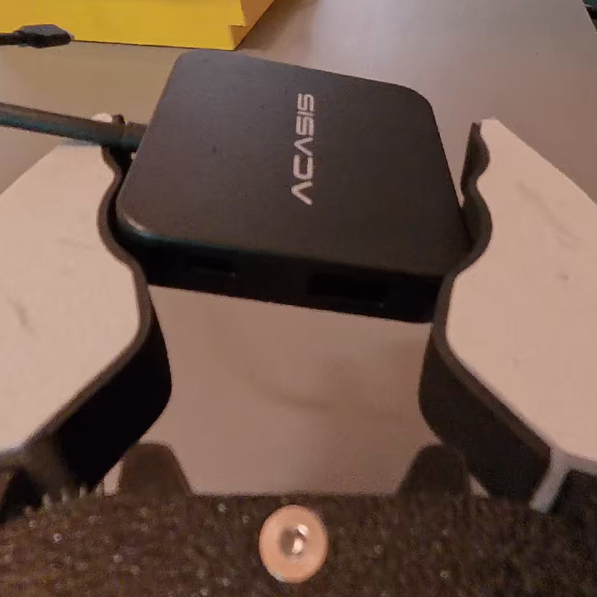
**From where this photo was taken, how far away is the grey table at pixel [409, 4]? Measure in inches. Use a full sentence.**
As far as I can tell, the grey table at pixel [409, 4] is 17.3 inches from the camera.

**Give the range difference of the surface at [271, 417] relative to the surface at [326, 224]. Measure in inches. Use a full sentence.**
How much farther the surface at [271, 417] is than the surface at [326, 224] from the camera: 5.6 inches.

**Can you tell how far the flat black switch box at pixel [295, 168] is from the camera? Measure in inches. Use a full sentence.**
From the lens, the flat black switch box at pixel [295, 168] is about 4.1 inches away.

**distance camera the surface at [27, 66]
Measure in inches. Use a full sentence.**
The estimated depth of the surface at [27, 66] from the camera is 17.5 inches.

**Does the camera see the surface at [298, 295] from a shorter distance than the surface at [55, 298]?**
no

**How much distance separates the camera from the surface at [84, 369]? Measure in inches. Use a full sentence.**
From the lens, the surface at [84, 369] is about 2.8 inches away.

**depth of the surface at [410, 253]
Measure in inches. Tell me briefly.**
The surface at [410, 253] is at a depth of 3.8 inches.

